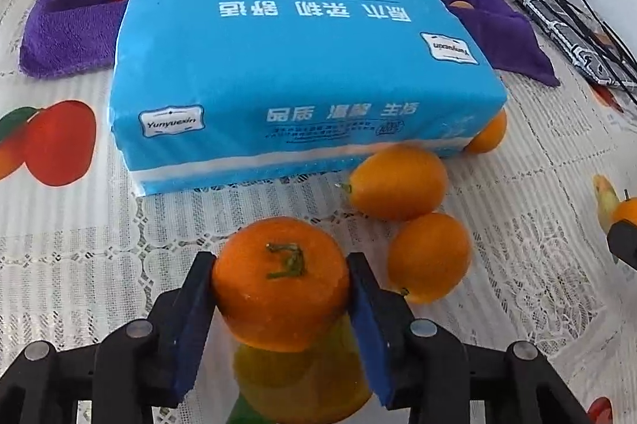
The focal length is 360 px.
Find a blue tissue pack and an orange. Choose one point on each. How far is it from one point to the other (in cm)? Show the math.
Blue tissue pack: pixel (251, 72), depth ≈ 10.7 cm
Orange: pixel (280, 274), depth ≈ 9.5 cm
Difference in the image plane ≈ 6.0 cm
Depth difference = 10.7 - 9.5 = 1.2 cm
Total distance = √(difference in the image plane² + depth difference²) = √(6.0² + 1.2²) = 6.1 cm
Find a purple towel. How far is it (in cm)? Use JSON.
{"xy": [72, 25], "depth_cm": 15.0}
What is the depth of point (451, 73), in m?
0.124
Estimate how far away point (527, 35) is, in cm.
21.3
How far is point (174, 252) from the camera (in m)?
0.133
